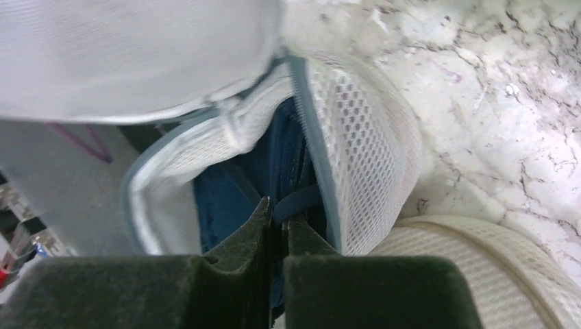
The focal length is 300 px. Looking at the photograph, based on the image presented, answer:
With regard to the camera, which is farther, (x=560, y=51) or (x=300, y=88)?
(x=560, y=51)

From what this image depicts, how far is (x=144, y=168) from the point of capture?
174mm

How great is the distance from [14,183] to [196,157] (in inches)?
24.57

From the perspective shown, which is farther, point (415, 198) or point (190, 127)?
point (415, 198)

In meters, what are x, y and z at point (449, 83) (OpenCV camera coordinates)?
(0.106, -0.056, 0.200)

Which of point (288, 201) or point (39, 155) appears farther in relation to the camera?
point (39, 155)

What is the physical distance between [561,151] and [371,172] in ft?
0.48

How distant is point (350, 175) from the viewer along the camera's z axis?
0.410ft

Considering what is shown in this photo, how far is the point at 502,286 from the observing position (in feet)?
0.49

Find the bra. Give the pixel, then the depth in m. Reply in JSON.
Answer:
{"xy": [219, 205], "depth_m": 0.194}

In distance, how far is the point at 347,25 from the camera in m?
0.21

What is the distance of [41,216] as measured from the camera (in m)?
0.57

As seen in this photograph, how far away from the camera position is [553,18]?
16.7cm

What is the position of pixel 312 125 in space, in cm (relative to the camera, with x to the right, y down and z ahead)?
(0.7, -1.6, 11.2)

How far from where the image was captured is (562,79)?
174mm

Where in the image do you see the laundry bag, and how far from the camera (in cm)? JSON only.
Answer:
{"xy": [363, 157], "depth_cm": 12.8}

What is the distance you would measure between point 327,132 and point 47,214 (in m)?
0.66

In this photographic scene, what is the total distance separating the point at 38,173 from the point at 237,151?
1.765 feet

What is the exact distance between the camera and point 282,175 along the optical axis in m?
0.14
